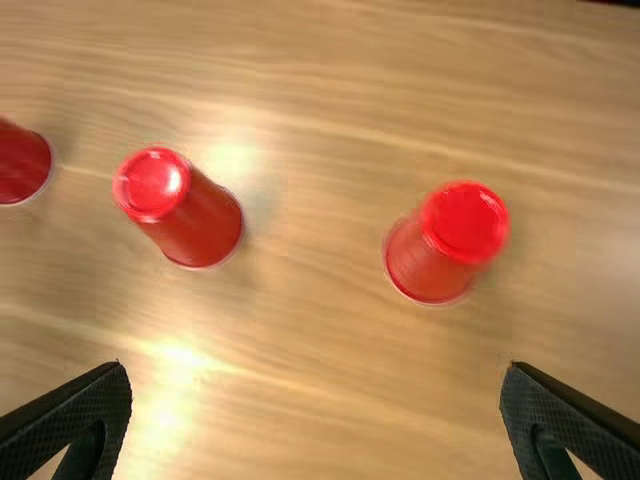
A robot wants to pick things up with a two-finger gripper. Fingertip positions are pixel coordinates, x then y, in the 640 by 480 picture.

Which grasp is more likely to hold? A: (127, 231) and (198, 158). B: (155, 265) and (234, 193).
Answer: A

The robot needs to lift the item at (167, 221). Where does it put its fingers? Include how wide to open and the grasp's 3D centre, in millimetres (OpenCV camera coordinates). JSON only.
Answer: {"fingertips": [[131, 237], [205, 162]], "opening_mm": 88, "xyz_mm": [-123, -36, 330]}

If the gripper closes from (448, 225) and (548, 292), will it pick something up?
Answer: No

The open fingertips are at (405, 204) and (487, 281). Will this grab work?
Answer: Yes

